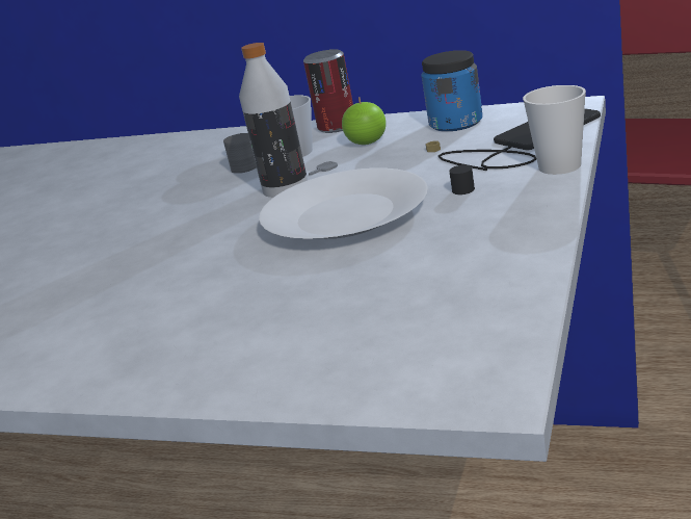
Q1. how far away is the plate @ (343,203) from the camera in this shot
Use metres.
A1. 1.13m

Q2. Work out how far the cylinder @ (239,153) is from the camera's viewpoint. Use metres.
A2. 1.32m

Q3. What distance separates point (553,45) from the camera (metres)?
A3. 1.69m

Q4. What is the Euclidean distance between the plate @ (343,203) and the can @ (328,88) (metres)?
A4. 0.33m

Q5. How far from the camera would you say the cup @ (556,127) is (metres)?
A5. 1.06m

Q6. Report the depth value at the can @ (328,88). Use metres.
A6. 1.39m

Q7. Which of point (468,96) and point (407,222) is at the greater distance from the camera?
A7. Point (468,96)

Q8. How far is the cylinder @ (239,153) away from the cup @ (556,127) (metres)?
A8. 0.49m

